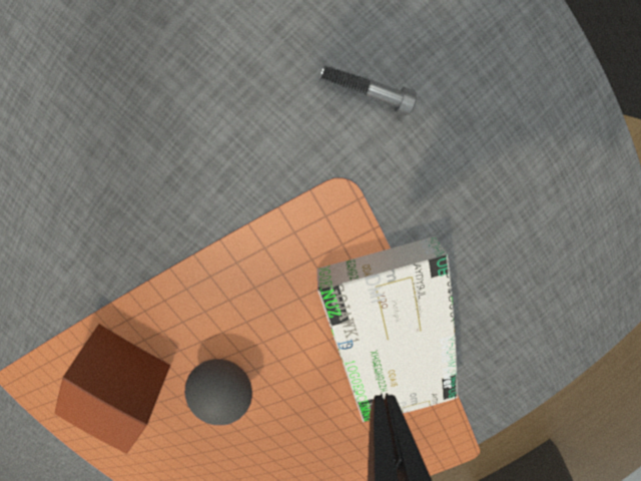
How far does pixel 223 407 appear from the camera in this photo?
0.187 metres

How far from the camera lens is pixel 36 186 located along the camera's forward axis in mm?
168

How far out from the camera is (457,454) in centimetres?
28.9

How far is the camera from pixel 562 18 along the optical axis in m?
0.138

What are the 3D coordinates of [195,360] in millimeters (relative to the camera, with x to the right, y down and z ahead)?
(-82, 79, 223)

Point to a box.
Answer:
(394,324)

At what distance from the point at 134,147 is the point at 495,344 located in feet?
0.834

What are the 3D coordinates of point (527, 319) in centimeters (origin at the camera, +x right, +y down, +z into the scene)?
(14.3, 5.3, 22.0)

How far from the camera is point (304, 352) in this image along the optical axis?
221mm

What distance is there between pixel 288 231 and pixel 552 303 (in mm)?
186

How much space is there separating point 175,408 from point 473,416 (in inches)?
9.50

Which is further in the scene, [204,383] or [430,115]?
[204,383]

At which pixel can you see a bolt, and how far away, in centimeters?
(372, 89), 14.8 centimeters

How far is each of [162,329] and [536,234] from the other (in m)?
0.237

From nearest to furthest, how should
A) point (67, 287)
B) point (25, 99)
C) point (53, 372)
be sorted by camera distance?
point (25, 99) → point (67, 287) → point (53, 372)

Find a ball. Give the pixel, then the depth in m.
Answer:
[218,392], 0.188 m

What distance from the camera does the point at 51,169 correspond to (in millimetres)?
164

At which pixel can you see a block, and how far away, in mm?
(111, 389), 178 mm

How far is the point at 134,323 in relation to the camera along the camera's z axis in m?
0.209

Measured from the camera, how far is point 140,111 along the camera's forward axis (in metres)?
0.156
